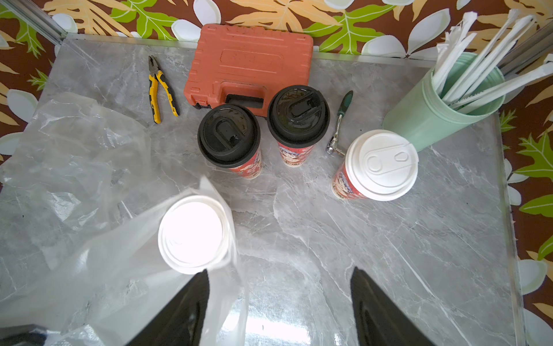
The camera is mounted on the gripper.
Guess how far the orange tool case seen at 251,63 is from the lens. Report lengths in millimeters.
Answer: 430
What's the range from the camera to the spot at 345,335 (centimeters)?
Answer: 36.4
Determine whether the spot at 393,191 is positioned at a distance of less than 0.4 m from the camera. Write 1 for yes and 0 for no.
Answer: 1
